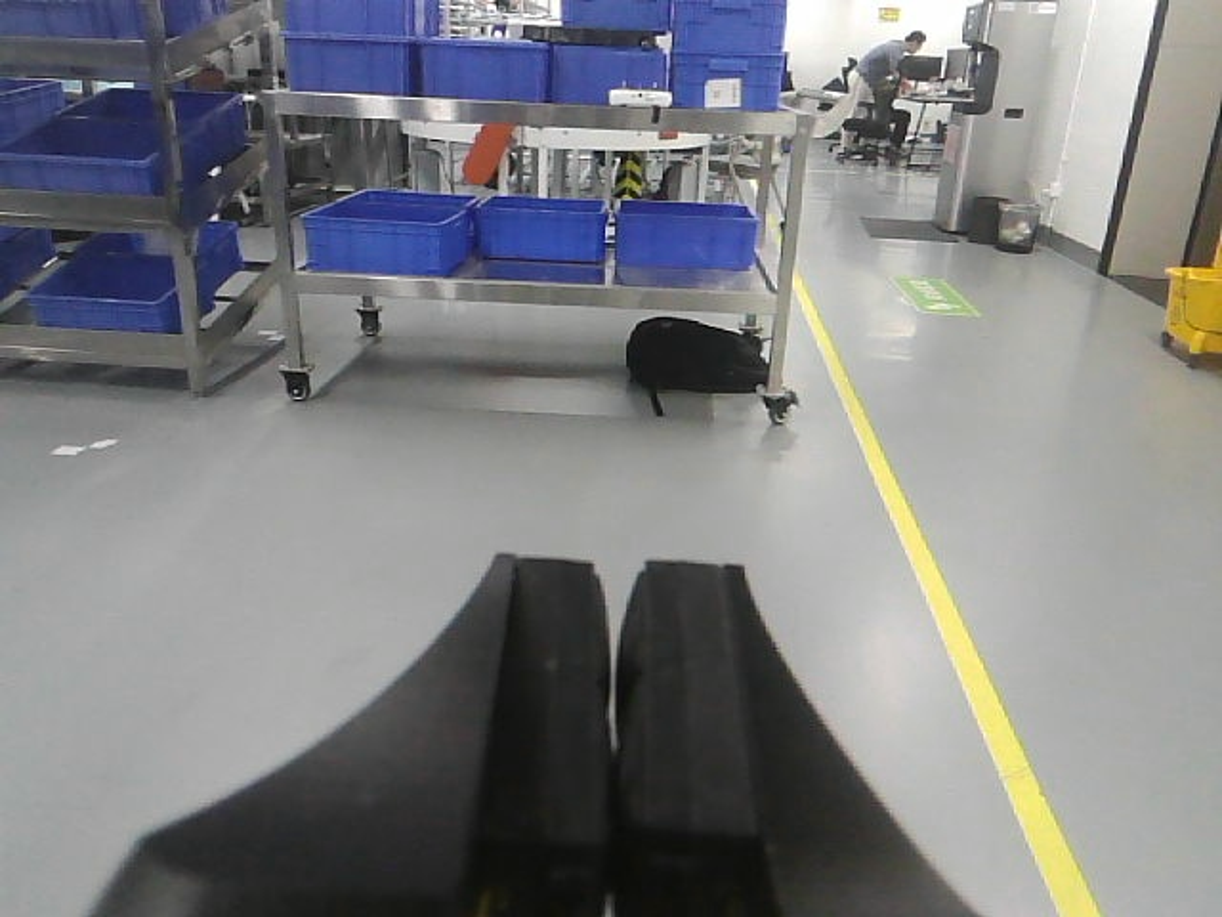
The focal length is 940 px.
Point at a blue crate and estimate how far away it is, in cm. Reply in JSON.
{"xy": [375, 230], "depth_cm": 262.1}
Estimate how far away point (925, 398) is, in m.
2.965
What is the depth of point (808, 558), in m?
1.995
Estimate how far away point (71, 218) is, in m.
2.566
